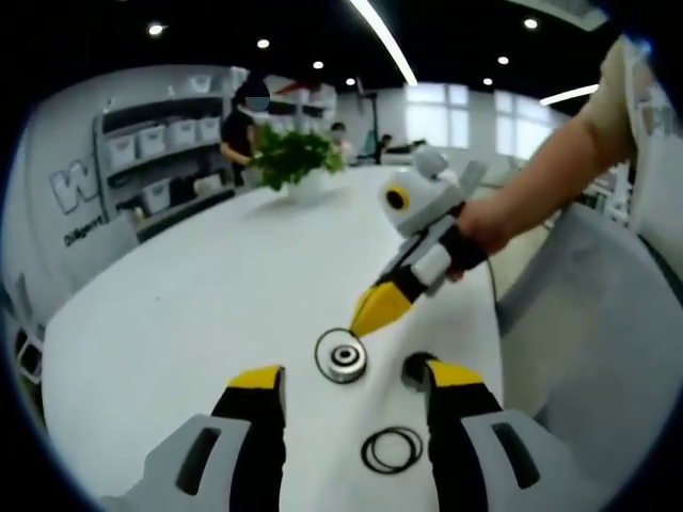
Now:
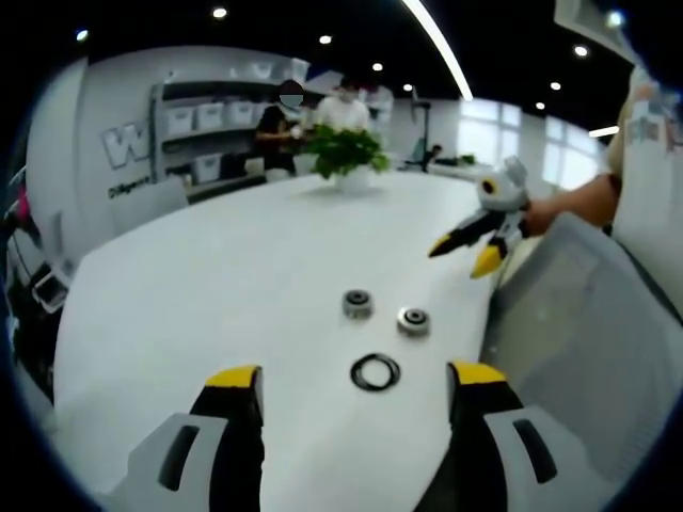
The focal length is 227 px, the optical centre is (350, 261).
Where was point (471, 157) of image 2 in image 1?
[422, 141]
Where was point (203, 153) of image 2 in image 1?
[150, 181]
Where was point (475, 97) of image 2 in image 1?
[419, 82]
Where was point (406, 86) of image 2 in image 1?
[348, 81]
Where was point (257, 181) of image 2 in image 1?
[209, 201]
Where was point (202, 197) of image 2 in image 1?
[156, 231]
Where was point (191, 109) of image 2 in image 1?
[132, 136]
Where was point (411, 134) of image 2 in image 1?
[360, 128]
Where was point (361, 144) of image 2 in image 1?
[310, 146]
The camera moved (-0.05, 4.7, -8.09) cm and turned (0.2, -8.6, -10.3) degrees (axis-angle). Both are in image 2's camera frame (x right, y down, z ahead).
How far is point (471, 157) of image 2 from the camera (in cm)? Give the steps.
Match in image 1: (422, 141)
Lens distortion: too large to triangulate
Estimated depth ≈ 339.7 cm
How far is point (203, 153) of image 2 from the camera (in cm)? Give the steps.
Match in image 1: (150, 181)
Lens distortion: too large to triangulate
Estimated depth ≈ 199.7 cm
